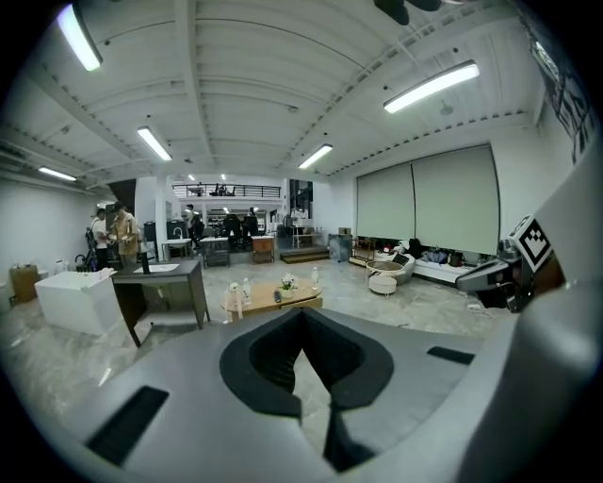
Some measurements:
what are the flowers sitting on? the low wooden table
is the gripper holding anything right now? no, it's empty
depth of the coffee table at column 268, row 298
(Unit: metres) 1.22 metres
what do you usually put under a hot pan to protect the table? a trivet
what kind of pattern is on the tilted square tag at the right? black and white blocky marker pattern
